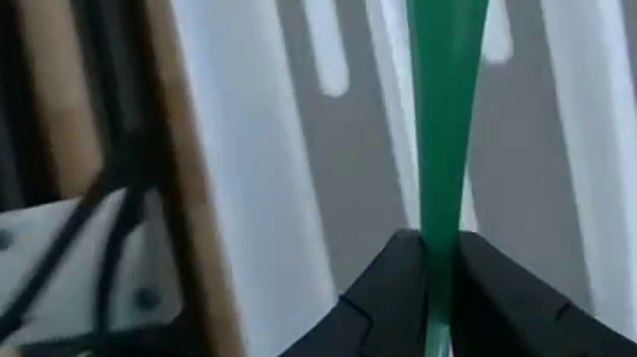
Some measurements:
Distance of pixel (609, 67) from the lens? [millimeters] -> It's 186 mm away.
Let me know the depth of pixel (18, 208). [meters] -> The camera is 0.235 m from pixel (18, 208).
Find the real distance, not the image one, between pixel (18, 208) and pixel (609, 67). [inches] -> It comes to 9.0 in.
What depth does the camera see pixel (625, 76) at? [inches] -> About 7.3 in.
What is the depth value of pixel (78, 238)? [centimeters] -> Estimated at 22.3 cm.
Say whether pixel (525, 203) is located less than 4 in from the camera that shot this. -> no
